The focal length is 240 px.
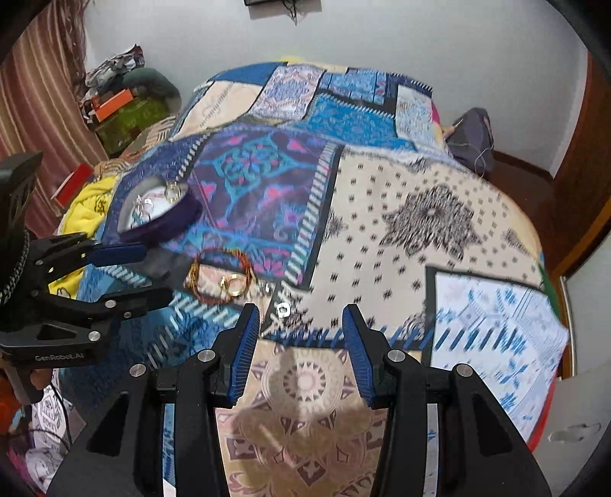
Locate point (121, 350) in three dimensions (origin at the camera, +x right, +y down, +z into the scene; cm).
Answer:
(-15.8, 8.7, 15.4)

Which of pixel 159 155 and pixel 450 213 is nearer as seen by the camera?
pixel 450 213

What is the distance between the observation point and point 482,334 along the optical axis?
0.105 m

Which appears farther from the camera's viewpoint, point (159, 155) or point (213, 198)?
point (159, 155)

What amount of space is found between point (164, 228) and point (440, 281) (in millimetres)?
257

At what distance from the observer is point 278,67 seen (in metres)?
0.613

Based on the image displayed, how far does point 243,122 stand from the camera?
381 mm

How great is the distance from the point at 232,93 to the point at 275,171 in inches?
20.61

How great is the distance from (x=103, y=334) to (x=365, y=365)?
128 mm

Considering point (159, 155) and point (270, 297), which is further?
point (159, 155)

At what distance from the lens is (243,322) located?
0.100 m

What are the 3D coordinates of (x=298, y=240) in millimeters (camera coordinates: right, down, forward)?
(0, -12, 228)

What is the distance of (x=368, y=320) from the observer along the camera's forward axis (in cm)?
13.9

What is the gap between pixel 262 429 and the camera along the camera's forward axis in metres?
0.120

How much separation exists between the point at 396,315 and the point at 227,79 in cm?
80.4

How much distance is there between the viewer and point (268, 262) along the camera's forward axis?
215mm

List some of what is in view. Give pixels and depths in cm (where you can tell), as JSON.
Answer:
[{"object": "small silver ring", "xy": [283, 309]}, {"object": "patchwork bed", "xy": [420, 237], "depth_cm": 16.9}]

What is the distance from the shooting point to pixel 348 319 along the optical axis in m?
0.109
